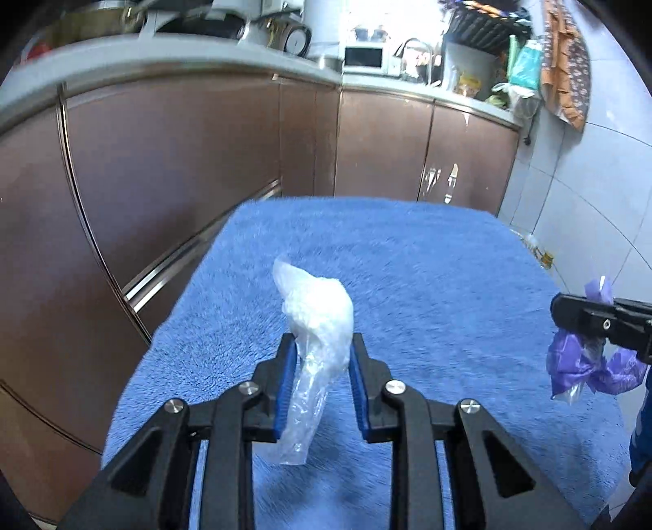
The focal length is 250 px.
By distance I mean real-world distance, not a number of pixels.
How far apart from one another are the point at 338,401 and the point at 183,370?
137 mm

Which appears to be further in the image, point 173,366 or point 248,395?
point 173,366

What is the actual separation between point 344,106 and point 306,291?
3.968 ft

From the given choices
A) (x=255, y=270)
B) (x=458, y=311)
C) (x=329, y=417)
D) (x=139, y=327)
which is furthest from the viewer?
(x=139, y=327)

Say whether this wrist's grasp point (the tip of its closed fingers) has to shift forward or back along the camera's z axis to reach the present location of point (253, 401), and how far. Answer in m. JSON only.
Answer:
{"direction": "back", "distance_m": 0.057}

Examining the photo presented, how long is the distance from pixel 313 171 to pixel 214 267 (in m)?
0.780

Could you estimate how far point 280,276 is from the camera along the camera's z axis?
14.3cm

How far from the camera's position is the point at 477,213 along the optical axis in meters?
0.476

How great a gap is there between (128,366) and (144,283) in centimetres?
15.2

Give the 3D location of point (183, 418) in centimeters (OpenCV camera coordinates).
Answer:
(-4.4, 4.5, 6.0)

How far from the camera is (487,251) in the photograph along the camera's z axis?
36.1 centimetres

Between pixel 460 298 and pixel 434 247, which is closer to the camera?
pixel 460 298

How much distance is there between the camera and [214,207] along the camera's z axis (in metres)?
0.475

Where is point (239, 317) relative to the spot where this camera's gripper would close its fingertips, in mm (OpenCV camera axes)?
(-84, 8, 112)

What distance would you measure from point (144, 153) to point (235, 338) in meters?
0.306

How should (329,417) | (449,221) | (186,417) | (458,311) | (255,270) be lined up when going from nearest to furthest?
(186,417) < (329,417) < (458,311) < (255,270) < (449,221)

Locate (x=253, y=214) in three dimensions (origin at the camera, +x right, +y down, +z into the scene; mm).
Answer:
(-120, -106, 418)

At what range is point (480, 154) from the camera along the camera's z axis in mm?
913

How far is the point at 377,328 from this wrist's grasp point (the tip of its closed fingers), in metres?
0.123

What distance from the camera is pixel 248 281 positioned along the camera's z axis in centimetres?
28.6

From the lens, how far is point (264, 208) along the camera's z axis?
435 millimetres

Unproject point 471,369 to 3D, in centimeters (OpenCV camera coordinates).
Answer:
(14.4, 9.1, 19.8)

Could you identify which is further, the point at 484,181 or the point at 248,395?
the point at 484,181

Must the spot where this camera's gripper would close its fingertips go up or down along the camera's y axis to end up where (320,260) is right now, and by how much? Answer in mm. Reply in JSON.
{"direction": "up", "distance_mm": 53}

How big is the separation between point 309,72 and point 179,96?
549 mm

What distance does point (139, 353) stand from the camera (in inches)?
13.49

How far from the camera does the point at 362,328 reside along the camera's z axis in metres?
0.240
